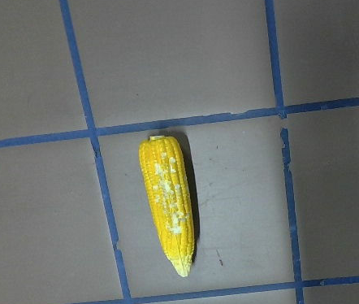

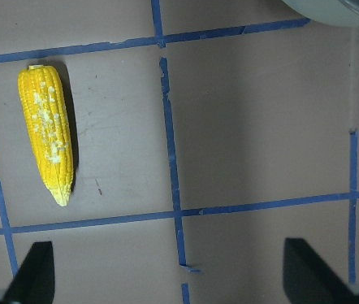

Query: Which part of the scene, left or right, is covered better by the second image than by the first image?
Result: right
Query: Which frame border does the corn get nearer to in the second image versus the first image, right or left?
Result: left
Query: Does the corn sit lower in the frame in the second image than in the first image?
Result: no
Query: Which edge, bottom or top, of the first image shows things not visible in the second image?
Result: top
